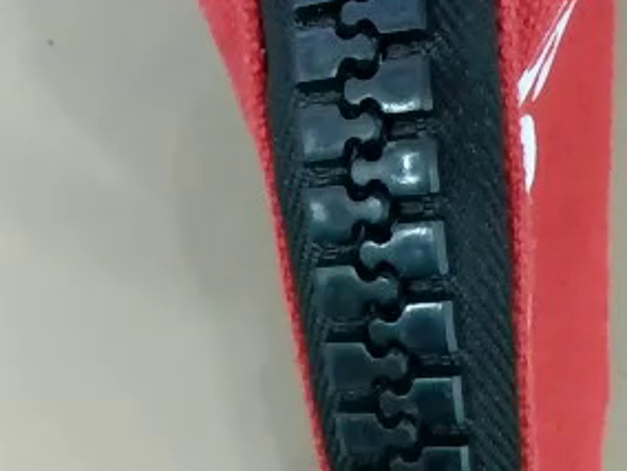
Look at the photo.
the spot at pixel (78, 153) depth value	20.7 centimeters
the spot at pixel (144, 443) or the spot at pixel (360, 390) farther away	the spot at pixel (144, 443)
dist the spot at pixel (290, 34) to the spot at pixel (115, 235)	14.8 centimeters
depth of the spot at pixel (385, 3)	6.7 centimeters
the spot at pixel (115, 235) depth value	20.9 centimeters
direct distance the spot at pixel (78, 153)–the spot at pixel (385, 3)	15.6 centimeters
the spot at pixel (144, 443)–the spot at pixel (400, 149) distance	17.6 centimeters
